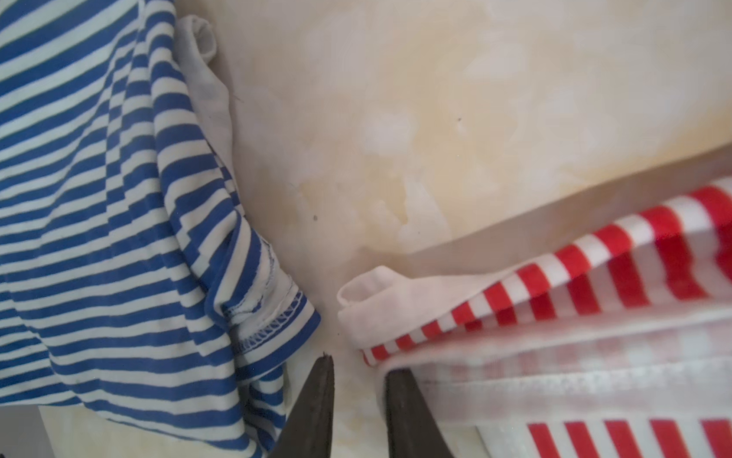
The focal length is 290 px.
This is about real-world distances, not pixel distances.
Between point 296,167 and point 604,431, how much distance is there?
0.372 feet

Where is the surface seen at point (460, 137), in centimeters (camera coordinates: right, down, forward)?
(2.7, -2.5, 8.3)

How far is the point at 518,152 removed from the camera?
0.079 m

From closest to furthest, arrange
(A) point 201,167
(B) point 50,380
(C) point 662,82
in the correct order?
1. (C) point 662,82
2. (A) point 201,167
3. (B) point 50,380

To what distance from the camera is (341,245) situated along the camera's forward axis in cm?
10.2

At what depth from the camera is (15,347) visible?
15.1 cm

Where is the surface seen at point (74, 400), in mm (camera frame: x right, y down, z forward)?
(-162, 88, 159)

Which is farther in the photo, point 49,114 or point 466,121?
point 49,114

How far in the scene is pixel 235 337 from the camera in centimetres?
10.6

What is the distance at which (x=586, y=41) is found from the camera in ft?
0.230

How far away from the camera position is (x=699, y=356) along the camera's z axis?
0.070 m

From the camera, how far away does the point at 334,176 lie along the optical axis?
0.323 ft

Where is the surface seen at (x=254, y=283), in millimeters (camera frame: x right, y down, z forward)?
(-36, 16, 93)

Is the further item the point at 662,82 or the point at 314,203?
the point at 314,203

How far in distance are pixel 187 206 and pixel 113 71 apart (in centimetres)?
7.2

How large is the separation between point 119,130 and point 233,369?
0.297ft

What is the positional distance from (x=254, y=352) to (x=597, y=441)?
0.104m

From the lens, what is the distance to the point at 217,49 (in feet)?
0.353

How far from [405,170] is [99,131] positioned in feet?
0.407

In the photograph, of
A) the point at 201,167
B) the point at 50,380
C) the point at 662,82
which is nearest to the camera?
the point at 662,82

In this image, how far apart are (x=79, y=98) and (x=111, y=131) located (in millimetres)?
36

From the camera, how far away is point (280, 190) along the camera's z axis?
4.22 inches

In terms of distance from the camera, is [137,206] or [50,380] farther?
[50,380]
